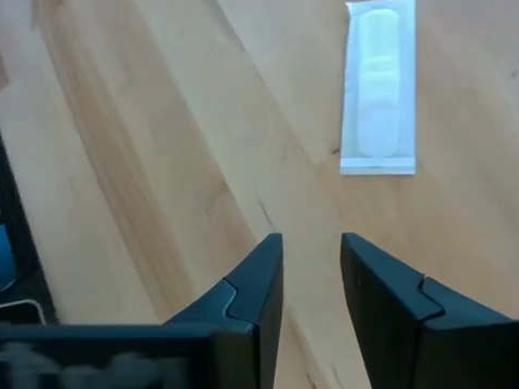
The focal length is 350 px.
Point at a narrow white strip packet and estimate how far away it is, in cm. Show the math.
Location: (378, 89)
Endpoints: (344, 88), (414, 88)
Apparent size = 414 - 344 = 70 px
True size ~ 3.4 cm
Depth = focal length * true size / apparent size = 350 * 3.4 / 70 = 17.0 cm
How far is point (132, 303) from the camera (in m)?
0.20
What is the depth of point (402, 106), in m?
0.17
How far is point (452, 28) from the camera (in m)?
0.17
